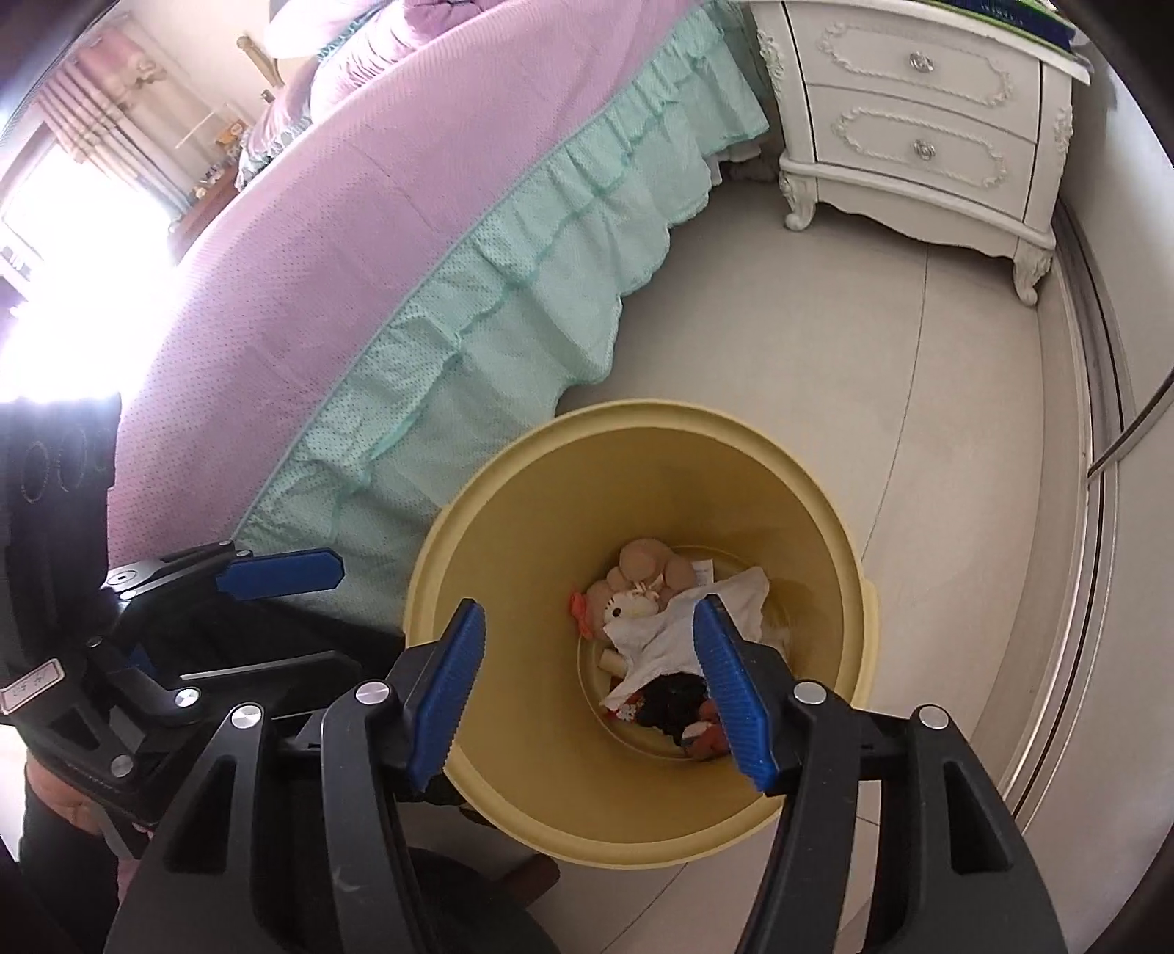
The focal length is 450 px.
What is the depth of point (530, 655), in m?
0.398
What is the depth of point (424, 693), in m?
0.079
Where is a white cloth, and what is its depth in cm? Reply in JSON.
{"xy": [654, 647], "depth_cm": 43.2}
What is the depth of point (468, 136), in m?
0.280
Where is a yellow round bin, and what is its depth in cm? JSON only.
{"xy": [540, 525], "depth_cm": 37.6}
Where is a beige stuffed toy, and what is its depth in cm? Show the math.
Pixel: (650, 574)
Endpoints: (579, 628), (675, 553)
Size in the image = sqrt((675 - 579)^2 + (628 - 553)^2) = 122 px
True size: about 12.8 cm
Distance = focal length * true size / size in the image = 450 * 12.8 / 122 = 47.2 cm
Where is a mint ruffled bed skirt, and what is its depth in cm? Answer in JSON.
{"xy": [515, 319], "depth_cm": 41.7}
